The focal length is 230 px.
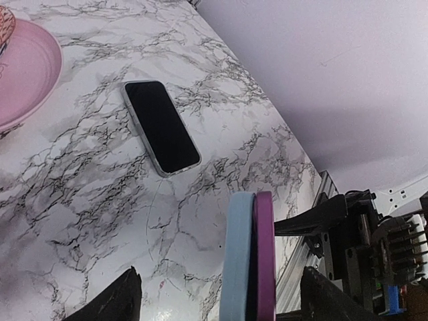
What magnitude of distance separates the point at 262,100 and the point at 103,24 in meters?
0.41

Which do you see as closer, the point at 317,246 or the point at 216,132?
the point at 216,132

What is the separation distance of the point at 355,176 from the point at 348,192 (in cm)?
5.6

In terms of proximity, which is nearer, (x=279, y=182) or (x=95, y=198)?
(x=95, y=198)

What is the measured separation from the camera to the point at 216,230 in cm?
30.1

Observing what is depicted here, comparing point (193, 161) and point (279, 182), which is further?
point (279, 182)

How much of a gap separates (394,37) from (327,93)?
26.5cm

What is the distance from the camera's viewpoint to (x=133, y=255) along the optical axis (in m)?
0.22

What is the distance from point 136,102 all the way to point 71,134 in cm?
10.1

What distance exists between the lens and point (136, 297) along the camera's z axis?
0.09m

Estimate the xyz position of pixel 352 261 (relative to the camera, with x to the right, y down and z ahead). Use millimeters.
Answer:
(105, 76, 144)

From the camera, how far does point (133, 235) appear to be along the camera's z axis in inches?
8.89

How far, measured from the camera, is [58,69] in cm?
21.7

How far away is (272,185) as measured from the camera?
426 millimetres

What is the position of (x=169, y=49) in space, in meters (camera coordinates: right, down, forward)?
(-0.098, -0.232, 0.409)

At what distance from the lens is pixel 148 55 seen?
14.19 inches

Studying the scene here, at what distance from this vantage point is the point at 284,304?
12.51 inches

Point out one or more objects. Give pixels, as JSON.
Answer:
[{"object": "blue-edged slab", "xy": [247, 253]}]
